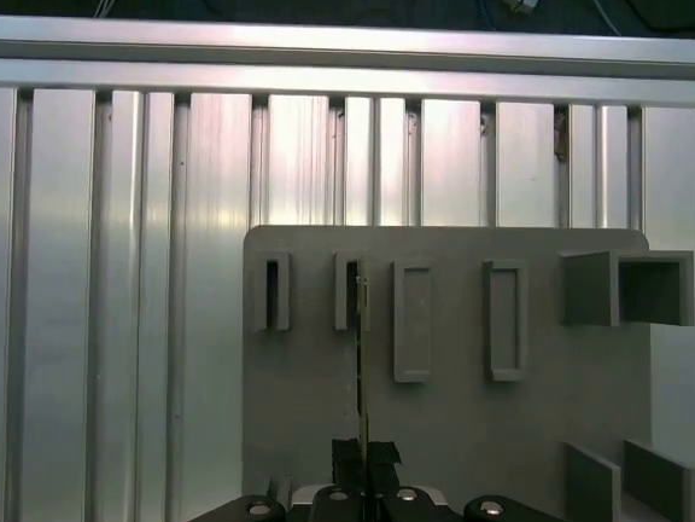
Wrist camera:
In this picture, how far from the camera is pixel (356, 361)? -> approximately 0.233 meters
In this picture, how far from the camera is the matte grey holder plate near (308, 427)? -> approximately 0.232 meters
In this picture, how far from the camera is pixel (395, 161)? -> approximately 0.251 meters
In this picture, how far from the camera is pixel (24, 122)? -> approximately 0.242 meters
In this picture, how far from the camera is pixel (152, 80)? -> approximately 0.243 meters
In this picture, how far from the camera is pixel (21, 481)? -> approximately 0.228 meters
